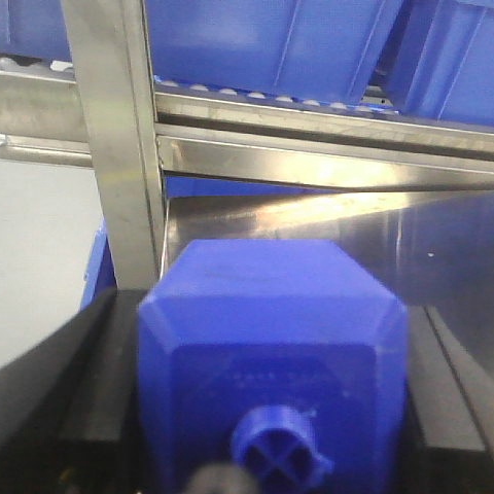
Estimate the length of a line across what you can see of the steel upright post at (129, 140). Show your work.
Physical span ≈ 6.2 cm
Edge pixels: (88, 146), (155, 137)
Apparent span = √((155 - 88)² + (146 - 137)²) = 68 px
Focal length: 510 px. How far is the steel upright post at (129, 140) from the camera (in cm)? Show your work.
Distance from the camera = focal length · physical span / apparent span = 510 · 6.2 / 68 = 46.5 cm
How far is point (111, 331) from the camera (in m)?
0.094
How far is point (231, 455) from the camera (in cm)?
7.7
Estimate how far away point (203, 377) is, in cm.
7.3
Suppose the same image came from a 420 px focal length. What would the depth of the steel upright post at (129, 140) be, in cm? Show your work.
Distance from the camera = focal length · physical span / apparent span = 420 · 6.2 / 68 = 38.3 cm
